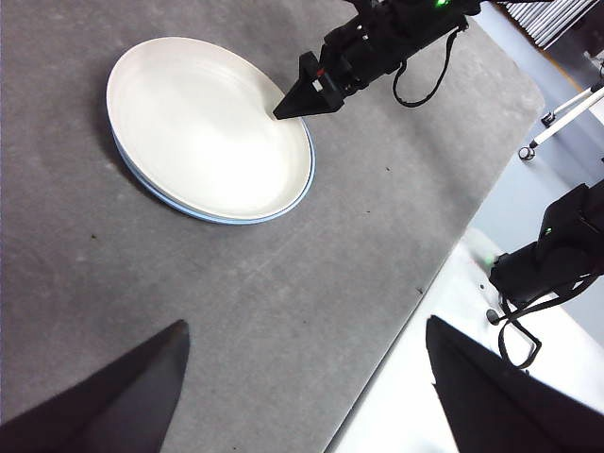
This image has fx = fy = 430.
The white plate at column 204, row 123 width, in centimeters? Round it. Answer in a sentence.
The breadth of the white plate at column 204, row 123 is about 21 centimeters.
